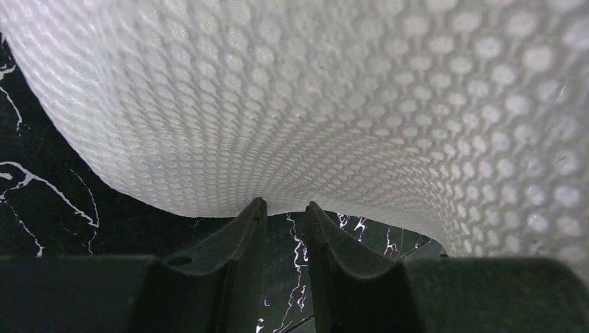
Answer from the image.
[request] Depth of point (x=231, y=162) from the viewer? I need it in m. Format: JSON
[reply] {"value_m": 0.120}
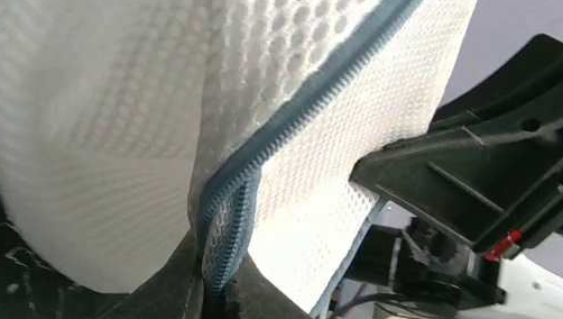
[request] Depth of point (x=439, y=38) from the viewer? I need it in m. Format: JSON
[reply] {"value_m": 0.220}
